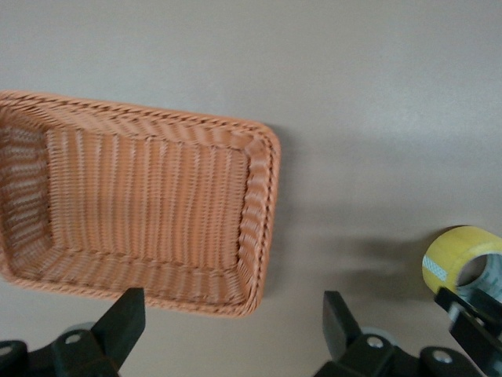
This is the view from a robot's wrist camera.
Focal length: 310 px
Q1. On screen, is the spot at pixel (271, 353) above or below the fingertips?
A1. below

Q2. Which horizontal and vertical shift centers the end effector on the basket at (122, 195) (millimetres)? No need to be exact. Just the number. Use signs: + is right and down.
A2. -170, -34

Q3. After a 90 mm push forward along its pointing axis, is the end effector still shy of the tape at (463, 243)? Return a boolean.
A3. true

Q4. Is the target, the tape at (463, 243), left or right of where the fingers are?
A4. right

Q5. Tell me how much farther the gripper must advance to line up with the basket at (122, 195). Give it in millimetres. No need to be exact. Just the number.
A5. 257

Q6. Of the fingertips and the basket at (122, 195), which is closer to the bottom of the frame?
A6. the fingertips

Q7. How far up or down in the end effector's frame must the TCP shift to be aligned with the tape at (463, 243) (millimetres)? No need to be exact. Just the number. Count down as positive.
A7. 22

